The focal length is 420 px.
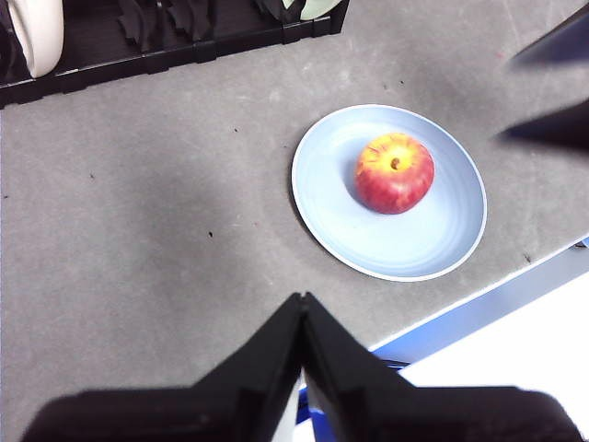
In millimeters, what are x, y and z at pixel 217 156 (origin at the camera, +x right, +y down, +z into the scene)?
(-84, -66, 420)

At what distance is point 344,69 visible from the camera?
499 millimetres

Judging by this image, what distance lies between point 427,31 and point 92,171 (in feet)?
1.451

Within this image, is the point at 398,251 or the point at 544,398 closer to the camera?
the point at 544,398

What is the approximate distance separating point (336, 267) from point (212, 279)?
0.372 feet

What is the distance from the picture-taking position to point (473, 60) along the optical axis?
1.772 ft

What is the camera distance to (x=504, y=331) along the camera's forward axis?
389 millimetres

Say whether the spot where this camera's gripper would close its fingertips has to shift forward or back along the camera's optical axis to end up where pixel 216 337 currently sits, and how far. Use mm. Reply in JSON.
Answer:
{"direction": "forward", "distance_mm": 222}

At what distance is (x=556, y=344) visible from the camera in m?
0.389

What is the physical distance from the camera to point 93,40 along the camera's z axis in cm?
45.0

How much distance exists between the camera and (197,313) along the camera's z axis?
35.2 centimetres

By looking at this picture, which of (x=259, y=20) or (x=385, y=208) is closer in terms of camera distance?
(x=385, y=208)

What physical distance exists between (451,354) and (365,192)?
0.541 ft

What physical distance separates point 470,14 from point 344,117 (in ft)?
0.953

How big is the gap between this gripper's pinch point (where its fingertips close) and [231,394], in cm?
6.8

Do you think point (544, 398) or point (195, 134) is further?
point (195, 134)

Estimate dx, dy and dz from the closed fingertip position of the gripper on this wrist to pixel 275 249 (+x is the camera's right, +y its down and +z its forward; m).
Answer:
(-0.025, -0.004, 0.264)

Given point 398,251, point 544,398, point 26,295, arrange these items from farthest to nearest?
point 398,251 → point 26,295 → point 544,398

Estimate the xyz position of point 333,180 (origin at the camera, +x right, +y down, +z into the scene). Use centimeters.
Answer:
(3.3, -4.2, 42.3)

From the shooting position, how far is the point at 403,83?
1.656 feet

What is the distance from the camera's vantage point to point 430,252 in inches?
15.86

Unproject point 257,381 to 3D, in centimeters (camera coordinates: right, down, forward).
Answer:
(-0.8, 3.1, 8.0)

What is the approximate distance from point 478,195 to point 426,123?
0.312 feet

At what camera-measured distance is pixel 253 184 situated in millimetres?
413

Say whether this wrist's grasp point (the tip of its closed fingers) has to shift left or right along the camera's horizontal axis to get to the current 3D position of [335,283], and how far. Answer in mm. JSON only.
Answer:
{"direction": "right", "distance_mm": 30}

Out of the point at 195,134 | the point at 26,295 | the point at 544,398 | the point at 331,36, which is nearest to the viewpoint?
the point at 544,398

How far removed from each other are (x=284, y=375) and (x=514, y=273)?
39.0cm
